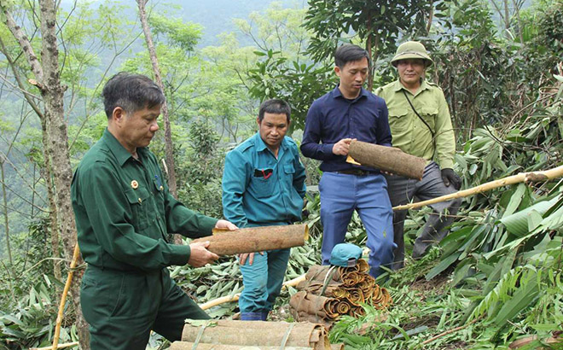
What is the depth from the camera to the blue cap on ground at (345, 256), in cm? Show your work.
Edge pixels: (330, 255), (362, 254)
Real span parallel to the image plane ~ 23.7 cm
Span in the image = sqrt((362 - 330)**2 + (255 - 254)**2) = 32 px
Focal length ~ 560 px
Depth = focal length * real span / span in the image = 560 * 23.7 / 32 = 414.8 cm
